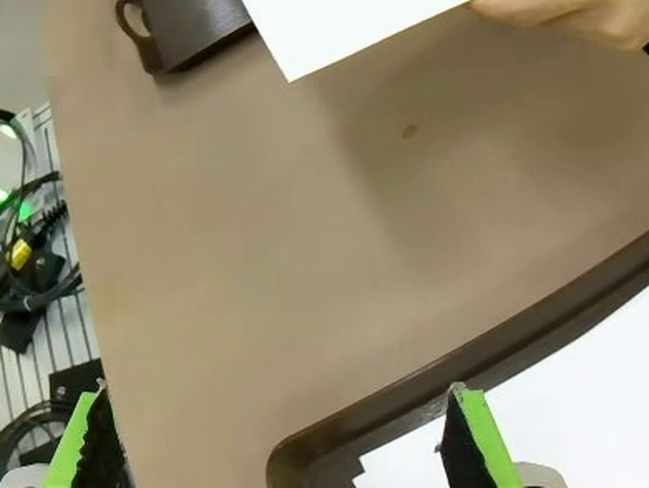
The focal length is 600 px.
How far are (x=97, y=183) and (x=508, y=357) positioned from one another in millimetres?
469

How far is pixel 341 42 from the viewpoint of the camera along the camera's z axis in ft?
0.96

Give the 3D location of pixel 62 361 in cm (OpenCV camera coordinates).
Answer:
(-32.3, 14.8, 68.8)

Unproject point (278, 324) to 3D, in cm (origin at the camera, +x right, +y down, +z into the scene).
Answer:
(-3.9, 6.8, 50.2)

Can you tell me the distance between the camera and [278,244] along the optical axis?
1.752ft

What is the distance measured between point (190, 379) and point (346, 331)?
14.3cm

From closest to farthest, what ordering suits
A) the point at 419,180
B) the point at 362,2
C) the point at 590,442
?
the point at 362,2 → the point at 590,442 → the point at 419,180

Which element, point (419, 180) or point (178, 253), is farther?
point (178, 253)

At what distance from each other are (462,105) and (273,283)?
23.6 cm

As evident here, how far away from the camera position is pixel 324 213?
53.2cm

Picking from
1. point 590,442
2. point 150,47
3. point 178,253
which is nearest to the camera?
point 590,442

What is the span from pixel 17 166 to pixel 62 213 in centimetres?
13.5

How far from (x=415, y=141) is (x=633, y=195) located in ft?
0.65

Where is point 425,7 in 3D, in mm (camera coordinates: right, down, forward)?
(55, -125, 301)

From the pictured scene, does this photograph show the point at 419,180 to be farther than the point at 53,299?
No

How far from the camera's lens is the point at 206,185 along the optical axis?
1.929 feet

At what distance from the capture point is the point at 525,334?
0.43 m

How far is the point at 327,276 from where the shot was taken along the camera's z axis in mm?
506

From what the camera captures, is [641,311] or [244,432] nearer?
[641,311]

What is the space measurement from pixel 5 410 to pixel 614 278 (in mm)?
722

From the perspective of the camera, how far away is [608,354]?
0.41m

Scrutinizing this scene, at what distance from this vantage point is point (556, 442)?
39.3cm

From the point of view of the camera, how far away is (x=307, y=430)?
0.43 meters
